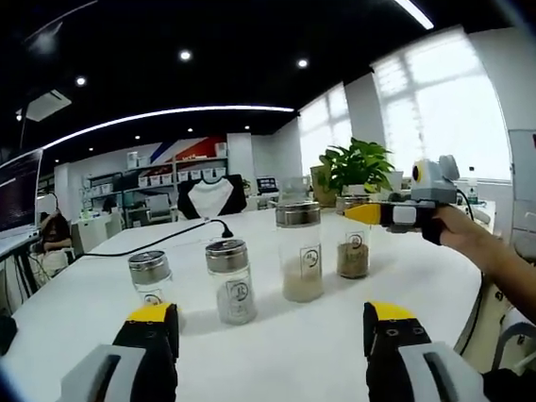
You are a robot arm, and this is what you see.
### Using the potted plant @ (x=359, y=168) as the baseline, is the jar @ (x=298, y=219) farther from the camera or closer to it?
closer

### Imagine someone sliding the seasoning bottle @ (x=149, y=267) over to the jar. Right or left, in the image?
right

### From the camera's point of view, does the potted plant need to move closer or farther to get to the seasoning bottle?
closer

### Would the jar turn out narrow enough for fingers spreading to 0.91in? Answer yes or no.
No.

### With the potted plant as the goal, is the required motion of the seasoning bottle to the left or to the right in the image?
right

### The seasoning bottle stays where it is. Does the potted plant need to move up or down in the image to get there?
down

